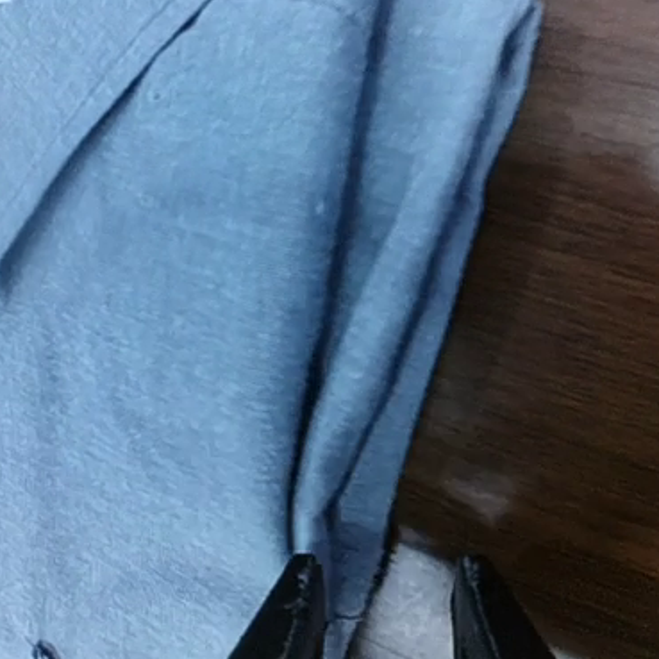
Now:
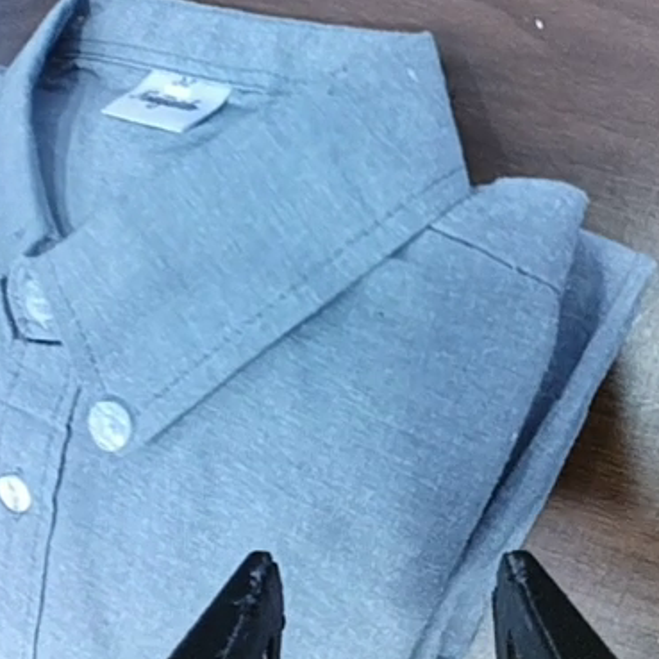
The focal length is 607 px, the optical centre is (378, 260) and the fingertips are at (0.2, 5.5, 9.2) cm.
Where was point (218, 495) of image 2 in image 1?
[59, 356]
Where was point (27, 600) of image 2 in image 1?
out of view
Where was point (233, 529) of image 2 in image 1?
[77, 394]
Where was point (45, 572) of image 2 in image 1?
out of view
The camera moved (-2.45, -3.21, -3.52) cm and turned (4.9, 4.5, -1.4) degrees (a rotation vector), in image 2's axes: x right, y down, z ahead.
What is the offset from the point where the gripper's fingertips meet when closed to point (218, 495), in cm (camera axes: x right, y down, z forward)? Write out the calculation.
In image 1: (59, 356)
Lens distortion: noticeable, but triangulation still works here
Corrected for the turn = (59, 356) rotated by (-4.9, -4.5, 1.4) degrees = (-14, 407)
Parallax in x = -14 - 218 = -232 px
Pixels from centre = -14 - 378 = -392 px
Depth = (focal length * move right - pixels from centre * move ahead) / parallax = (607 * (-2.45) - (-392) * (-3.52)) / (-232) = (-1487.15 - 1379.84) / (-232) = -2866.99 / (-232) = 12.4 cm
Right of the camera: about -3.5 cm
Down from the camera: about 5.2 cm
From the fingertips = (right, down, depth) - fingertips = (-3.5, 5.2, 12.4) - (0.2, 5.5, 9.2) = (-3.7, -0.3, 3.2) cm
Would the fingertips close on that exact spot? no
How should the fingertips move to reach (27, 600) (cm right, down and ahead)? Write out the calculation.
In image 1: out of view, so can't triangulate
Estimated depth: about 14.2 cm
Right of the camera: about -10.6 cm
Down from the camera: about 10.3 cm
From the fingertips = (right, down, depth) - fingertips = (-10.6, 10.3, 14.2) - (0.2, 5.5, 9.2) = (-10.8, 4.8, 5.0) cm
Would the fingertips close on that exact spot? no
